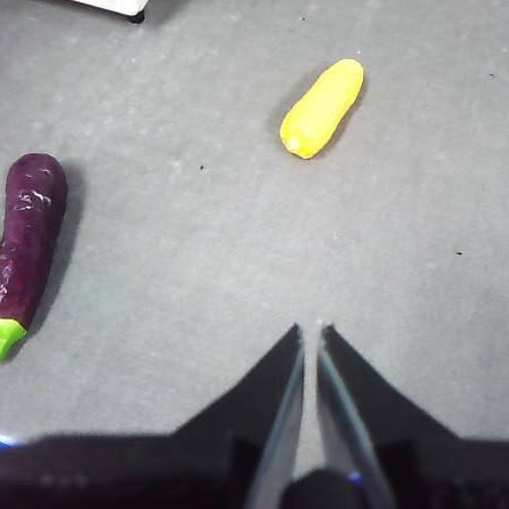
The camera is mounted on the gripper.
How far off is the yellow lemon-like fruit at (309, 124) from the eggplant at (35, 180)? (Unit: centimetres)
22.8 cm

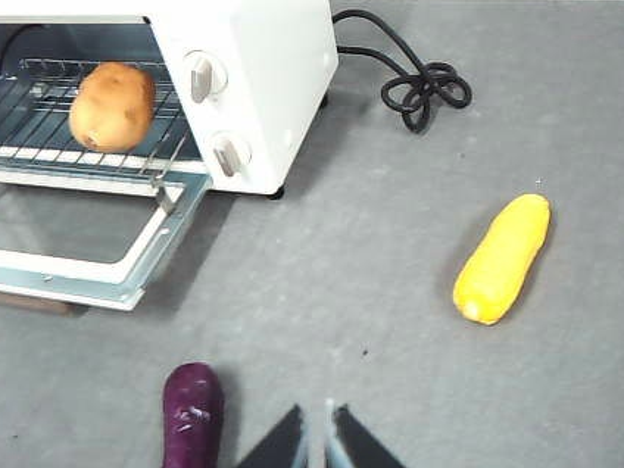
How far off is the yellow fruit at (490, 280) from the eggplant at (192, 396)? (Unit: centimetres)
23.1 cm

